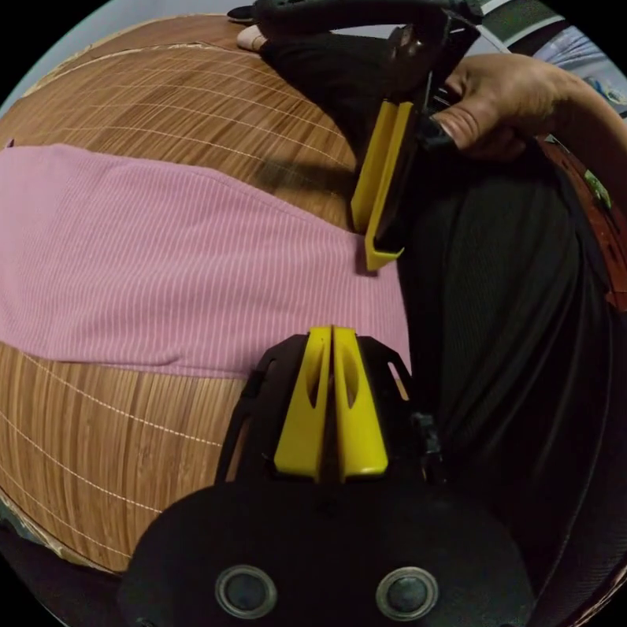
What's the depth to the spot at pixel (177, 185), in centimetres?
13.3
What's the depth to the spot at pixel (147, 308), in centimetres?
10.9
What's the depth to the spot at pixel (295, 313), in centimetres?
14.7
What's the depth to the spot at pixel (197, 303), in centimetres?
12.3
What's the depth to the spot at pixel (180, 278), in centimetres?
11.8
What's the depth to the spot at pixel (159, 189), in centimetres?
12.8
